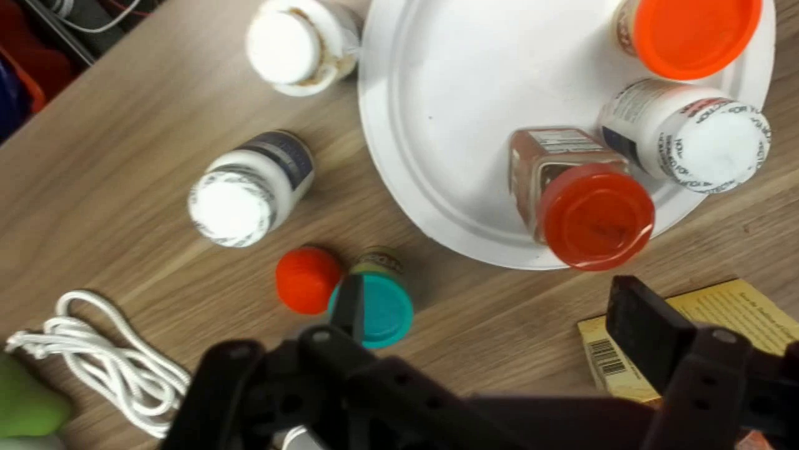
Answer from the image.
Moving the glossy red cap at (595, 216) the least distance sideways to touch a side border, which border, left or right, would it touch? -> Right
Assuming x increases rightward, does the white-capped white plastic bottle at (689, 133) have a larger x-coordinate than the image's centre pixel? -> Yes
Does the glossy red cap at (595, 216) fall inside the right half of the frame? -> Yes
